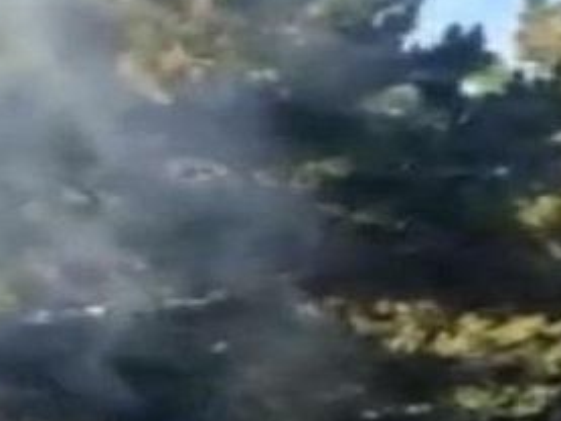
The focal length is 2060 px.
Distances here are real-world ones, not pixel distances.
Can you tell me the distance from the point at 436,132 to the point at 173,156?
224cm

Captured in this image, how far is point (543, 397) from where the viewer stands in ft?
62.5

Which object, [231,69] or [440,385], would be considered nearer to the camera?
[231,69]

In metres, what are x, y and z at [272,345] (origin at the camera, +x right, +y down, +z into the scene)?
(-0.06, 0.98, 15.11)

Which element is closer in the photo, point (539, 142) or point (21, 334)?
point (21, 334)

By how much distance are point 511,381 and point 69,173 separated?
236 inches

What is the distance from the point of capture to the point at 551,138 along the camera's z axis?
15.8m

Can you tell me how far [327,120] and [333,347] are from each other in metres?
2.09

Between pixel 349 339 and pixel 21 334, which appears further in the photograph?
pixel 349 339

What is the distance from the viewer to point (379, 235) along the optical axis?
1557cm

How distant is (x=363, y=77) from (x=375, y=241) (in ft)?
4.57

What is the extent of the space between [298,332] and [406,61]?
216 cm

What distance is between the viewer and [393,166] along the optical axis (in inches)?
590

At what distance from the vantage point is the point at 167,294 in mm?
14440

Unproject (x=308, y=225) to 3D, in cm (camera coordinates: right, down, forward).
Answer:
(21, 11, 1516)

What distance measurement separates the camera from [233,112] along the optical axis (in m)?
14.1

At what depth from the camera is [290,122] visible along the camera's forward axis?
46.9 ft

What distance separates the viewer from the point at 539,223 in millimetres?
16627

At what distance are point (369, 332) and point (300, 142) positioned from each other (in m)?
2.62

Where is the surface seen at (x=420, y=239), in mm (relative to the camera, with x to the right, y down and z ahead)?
(1054, 220, 15612)

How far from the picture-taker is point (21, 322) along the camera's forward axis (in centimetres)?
1322
